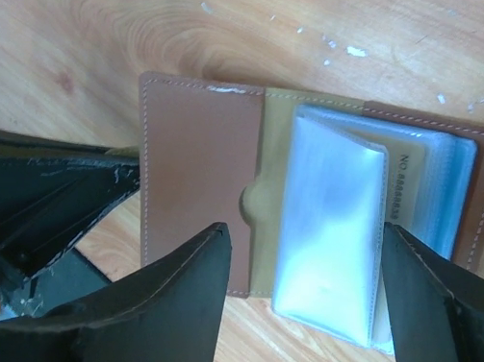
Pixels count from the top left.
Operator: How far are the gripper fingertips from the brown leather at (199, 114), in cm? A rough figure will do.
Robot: 7
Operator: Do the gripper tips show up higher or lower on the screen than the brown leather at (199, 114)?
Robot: lower
